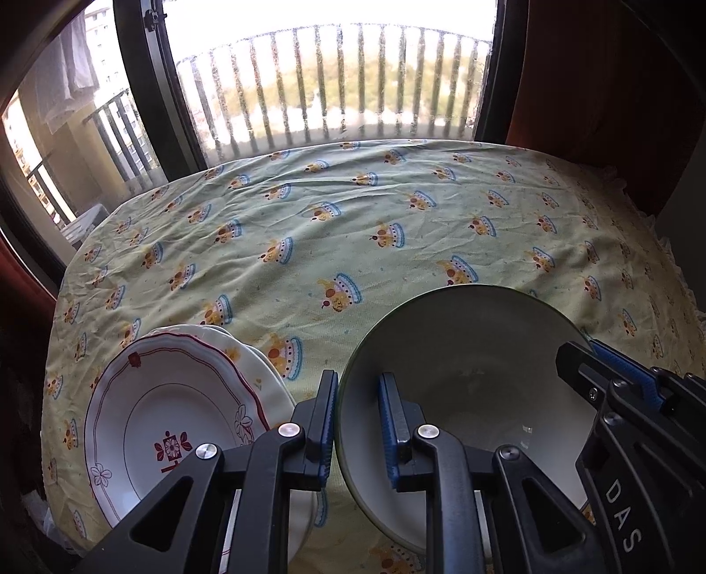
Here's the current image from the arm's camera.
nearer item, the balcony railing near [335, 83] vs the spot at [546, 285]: The spot at [546, 285].
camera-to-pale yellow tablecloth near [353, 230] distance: 11 in.
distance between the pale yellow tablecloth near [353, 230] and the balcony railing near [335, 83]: 18 in.
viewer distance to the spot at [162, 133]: 15 in.
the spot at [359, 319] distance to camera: 9 in.
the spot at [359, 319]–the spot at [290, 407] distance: 4 in.
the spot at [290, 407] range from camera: 6 in.
